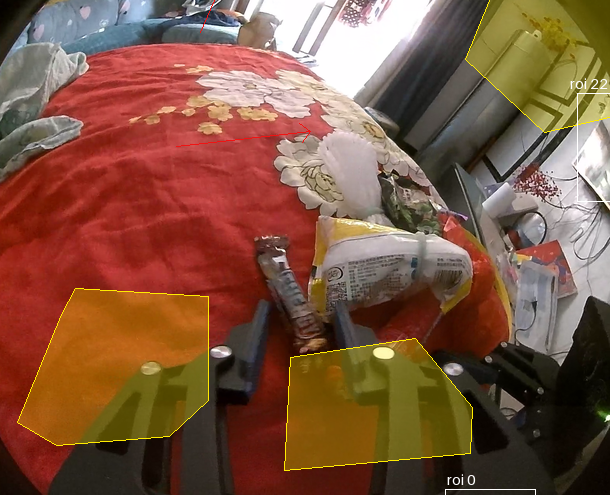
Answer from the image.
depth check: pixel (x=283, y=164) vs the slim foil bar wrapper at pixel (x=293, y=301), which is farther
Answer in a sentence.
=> In terms of distance to the camera, between pixel (x=283, y=164) and the slim foil bar wrapper at pixel (x=293, y=301) the larger belongs to pixel (x=283, y=164).
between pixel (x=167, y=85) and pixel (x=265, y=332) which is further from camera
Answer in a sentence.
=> Of pixel (x=167, y=85) and pixel (x=265, y=332), the one sitting further away is pixel (x=167, y=85).
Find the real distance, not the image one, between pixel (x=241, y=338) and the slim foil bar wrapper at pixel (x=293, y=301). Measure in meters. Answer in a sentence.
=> As the crow flies, pixel (x=241, y=338) to the slim foil bar wrapper at pixel (x=293, y=301) is 0.038 meters.
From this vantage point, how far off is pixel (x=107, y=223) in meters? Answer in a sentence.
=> The depth of pixel (x=107, y=223) is 0.101 meters.
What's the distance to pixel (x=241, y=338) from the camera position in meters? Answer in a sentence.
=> Pixel (x=241, y=338) sits 0.086 meters from the camera.
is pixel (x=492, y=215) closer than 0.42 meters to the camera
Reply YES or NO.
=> NO.
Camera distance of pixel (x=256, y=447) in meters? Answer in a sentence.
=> Measured from the camera, pixel (x=256, y=447) is 0.076 meters away.
